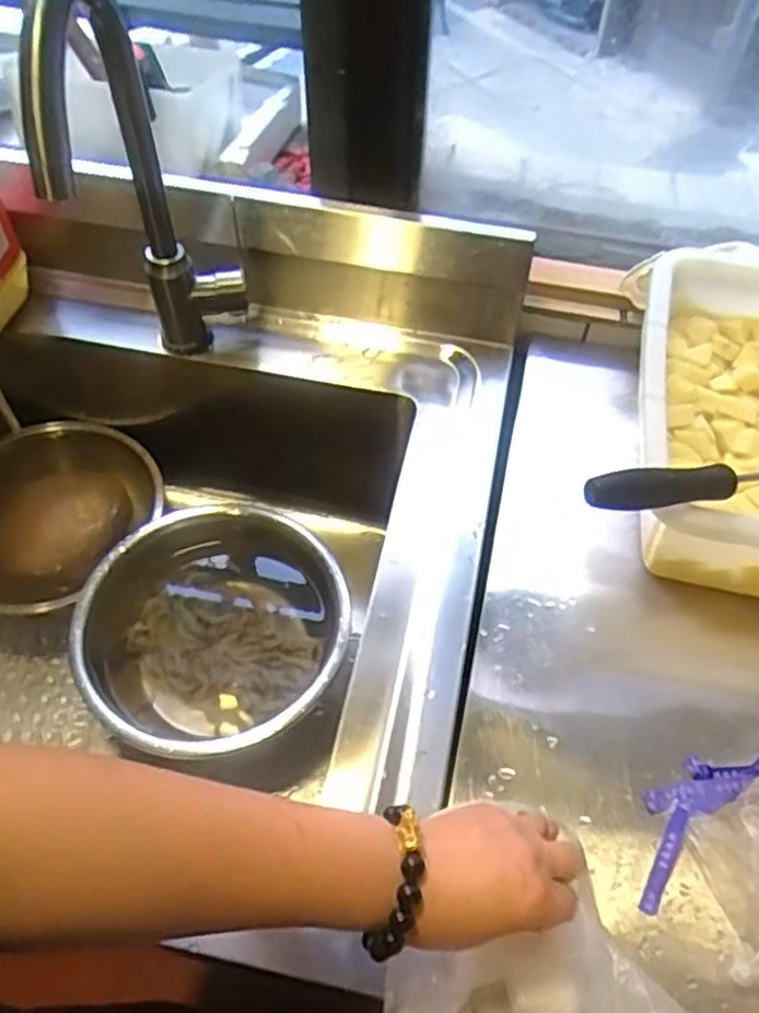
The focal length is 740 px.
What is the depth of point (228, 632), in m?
0.674
